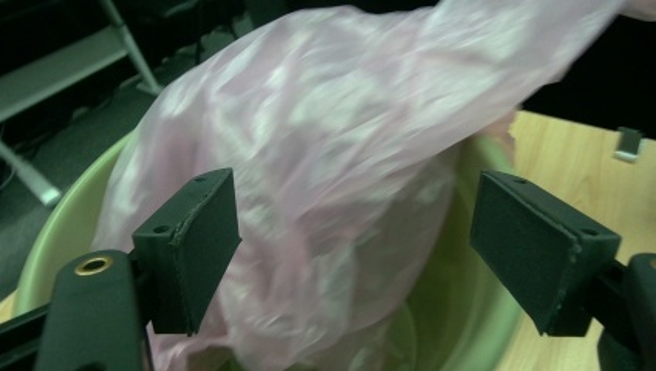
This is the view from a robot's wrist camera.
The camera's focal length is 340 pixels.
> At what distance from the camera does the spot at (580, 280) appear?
0.068 m
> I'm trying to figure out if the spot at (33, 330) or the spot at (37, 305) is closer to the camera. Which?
The spot at (33, 330)
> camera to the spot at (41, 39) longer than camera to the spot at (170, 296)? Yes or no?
Yes
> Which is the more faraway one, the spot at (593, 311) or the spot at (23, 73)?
The spot at (23, 73)
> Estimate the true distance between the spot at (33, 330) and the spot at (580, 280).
0.106 m
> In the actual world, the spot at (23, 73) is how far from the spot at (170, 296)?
1.929 m
